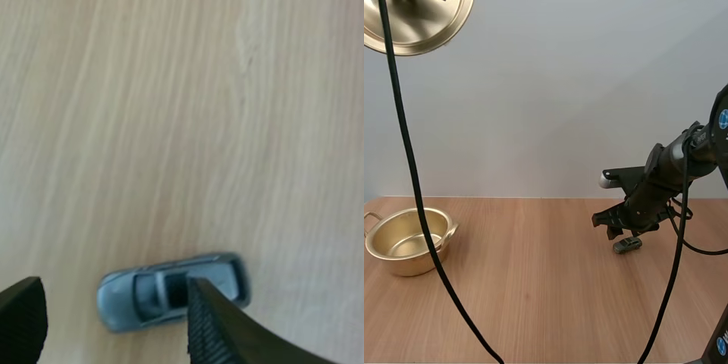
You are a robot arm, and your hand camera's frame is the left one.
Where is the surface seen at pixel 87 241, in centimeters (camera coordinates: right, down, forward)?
(-4.6, 2.9, 16.3)

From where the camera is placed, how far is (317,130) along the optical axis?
18.2 centimetres

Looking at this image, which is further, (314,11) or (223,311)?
(314,11)

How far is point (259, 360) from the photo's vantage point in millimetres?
67

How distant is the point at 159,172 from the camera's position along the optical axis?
17.2 cm

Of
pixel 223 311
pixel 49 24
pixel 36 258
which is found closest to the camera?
pixel 223 311

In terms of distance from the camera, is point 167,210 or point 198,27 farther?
point 198,27

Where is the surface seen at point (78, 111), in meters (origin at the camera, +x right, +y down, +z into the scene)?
(-0.053, -0.036, 0.176)

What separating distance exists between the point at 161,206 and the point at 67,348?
8.0 cm

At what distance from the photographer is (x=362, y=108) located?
0.185 metres

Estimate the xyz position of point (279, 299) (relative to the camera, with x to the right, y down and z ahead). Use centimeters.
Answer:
(4.6, 5.5, 16.4)

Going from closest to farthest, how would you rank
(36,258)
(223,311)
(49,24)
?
1. (223,311)
2. (36,258)
3. (49,24)

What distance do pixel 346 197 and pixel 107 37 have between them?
0.147m

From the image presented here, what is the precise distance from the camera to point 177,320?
6.10 inches

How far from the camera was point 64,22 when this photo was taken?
0.606ft

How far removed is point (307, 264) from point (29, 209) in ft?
0.449

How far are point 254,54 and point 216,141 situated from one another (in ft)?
0.173

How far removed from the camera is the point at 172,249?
0.542ft

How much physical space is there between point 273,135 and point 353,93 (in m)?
0.048

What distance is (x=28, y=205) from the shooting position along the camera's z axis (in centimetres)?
16.5

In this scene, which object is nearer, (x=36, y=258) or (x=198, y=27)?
(x=36, y=258)

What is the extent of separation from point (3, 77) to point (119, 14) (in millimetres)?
70

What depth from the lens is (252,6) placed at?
0.633 ft
